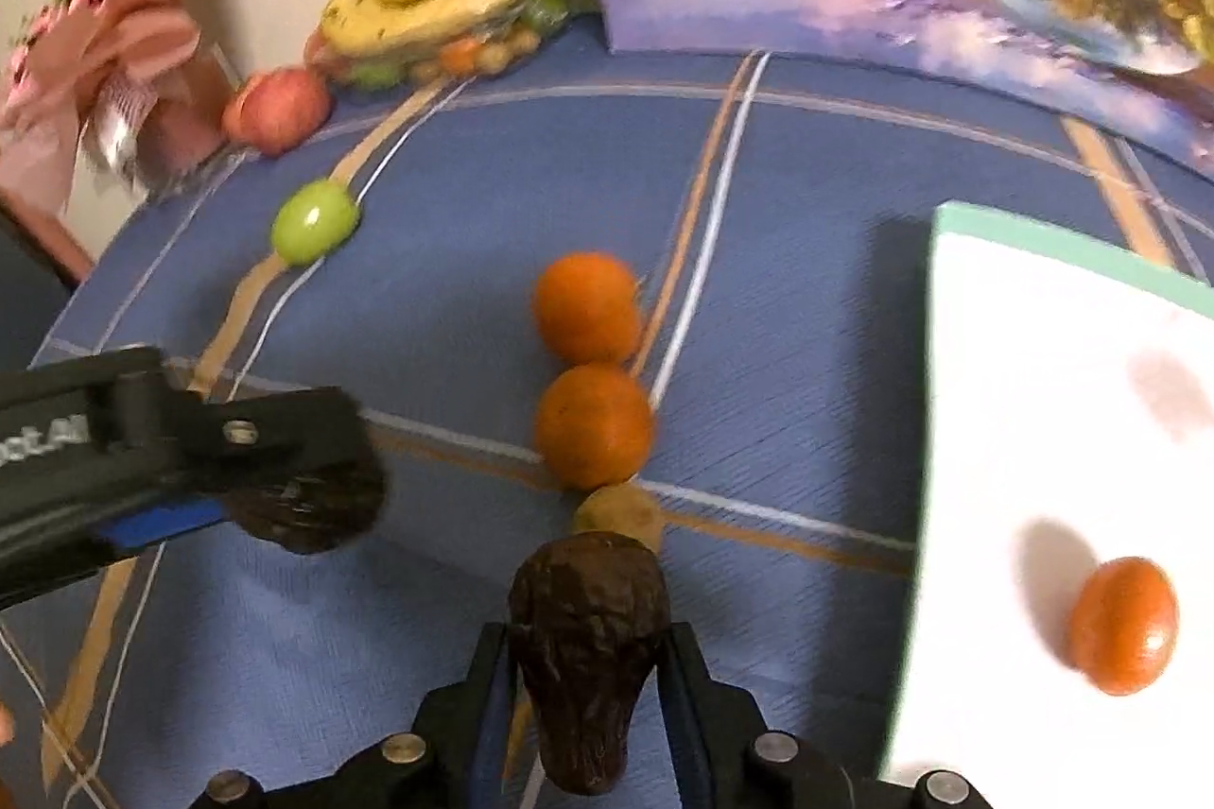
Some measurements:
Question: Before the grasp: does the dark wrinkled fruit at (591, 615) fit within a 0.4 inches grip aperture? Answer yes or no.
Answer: No

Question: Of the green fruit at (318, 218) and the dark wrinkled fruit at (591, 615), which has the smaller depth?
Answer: The dark wrinkled fruit is closer to the camera.

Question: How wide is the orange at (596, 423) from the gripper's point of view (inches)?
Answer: Somewhere near 1.3 inches.

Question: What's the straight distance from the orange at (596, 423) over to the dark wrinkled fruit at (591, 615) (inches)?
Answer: Close to 2.5 inches.

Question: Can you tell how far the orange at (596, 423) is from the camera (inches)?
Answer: About 6.1 inches from the camera.

